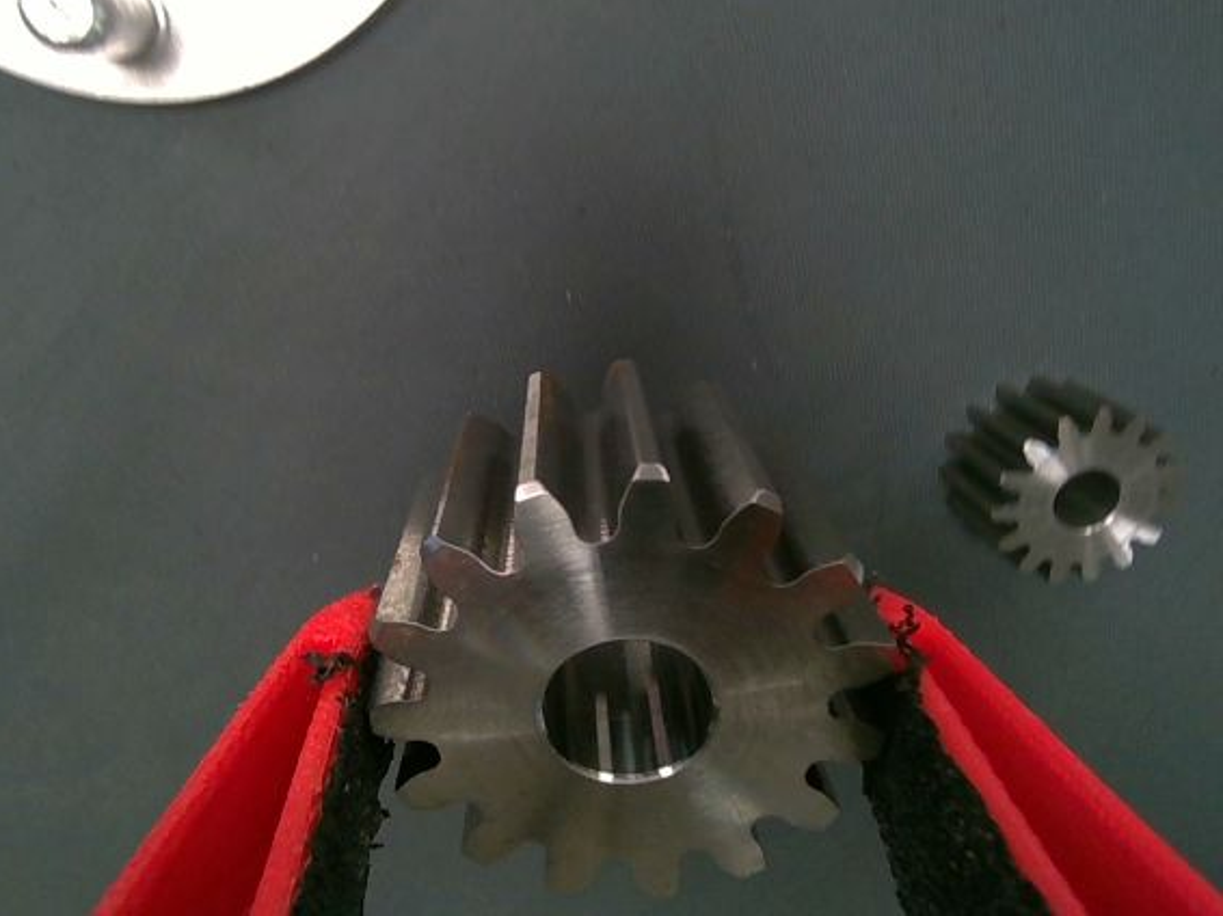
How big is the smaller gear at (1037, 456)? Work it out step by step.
Physical span ≈ 4.5 cm
Edges: (982, 409), (1140, 543)
Apparent span = √((1140 - 982)² + (543 - 409)²) = 207 px
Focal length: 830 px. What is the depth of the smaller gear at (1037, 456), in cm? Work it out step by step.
Distance = focal length · physical span / apparent span = 830 · 4.5 / 207 = 18.0 cm
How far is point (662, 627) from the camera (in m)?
0.074
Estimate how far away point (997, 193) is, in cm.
18.2
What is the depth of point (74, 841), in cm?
22.5
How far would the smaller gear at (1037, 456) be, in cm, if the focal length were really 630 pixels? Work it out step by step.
Distance = focal length · physical span / apparent span = 630 · 4.5 / 207 = 13.7 cm
